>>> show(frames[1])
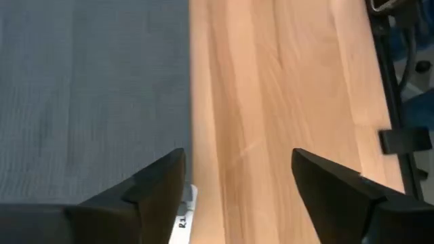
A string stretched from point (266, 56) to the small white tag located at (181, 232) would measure 17.6 centimeters.
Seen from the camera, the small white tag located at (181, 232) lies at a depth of 17.6 centimeters.
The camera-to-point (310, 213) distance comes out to 9.1 centimeters.
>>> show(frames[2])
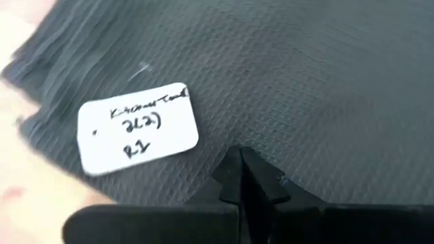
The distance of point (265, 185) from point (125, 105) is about 7.2 centimeters.
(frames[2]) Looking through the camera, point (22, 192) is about 10.7 centimeters away.
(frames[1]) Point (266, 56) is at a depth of 21.3 centimeters.
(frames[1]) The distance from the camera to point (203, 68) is 20.1 centimeters.
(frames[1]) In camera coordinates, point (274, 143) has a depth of 20.1 centimeters.
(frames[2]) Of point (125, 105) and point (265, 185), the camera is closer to point (265, 185).
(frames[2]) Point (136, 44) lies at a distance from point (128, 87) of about 2.2 centimeters.
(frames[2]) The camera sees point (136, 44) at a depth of 10.9 centimeters.
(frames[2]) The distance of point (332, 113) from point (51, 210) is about 14.5 centimeters.
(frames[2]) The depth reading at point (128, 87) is 10.6 centimeters.
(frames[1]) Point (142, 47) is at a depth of 19.5 centimeters.
